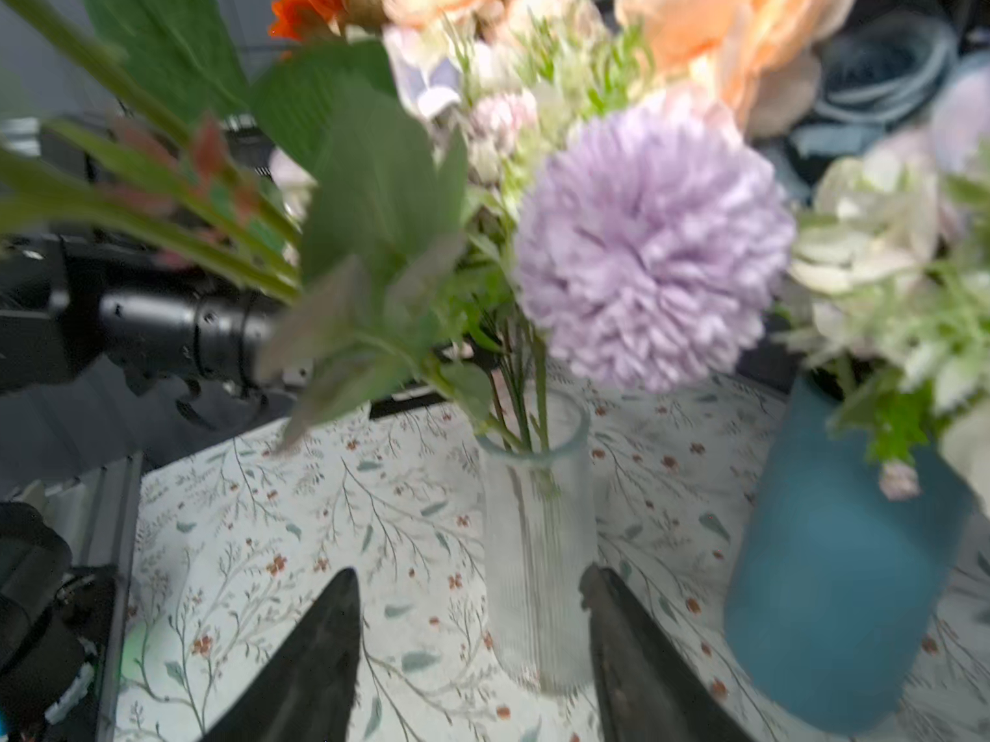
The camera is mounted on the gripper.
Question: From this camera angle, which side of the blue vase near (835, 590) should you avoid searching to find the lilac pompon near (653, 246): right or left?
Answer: right

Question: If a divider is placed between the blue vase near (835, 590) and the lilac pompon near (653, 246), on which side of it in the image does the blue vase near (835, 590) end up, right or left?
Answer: right

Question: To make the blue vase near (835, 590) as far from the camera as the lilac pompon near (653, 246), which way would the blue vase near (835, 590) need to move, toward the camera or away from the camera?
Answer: toward the camera

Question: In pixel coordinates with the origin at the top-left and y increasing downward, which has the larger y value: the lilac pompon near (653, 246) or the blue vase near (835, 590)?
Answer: the blue vase

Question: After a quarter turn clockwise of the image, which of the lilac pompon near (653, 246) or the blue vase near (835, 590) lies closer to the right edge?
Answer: the lilac pompon

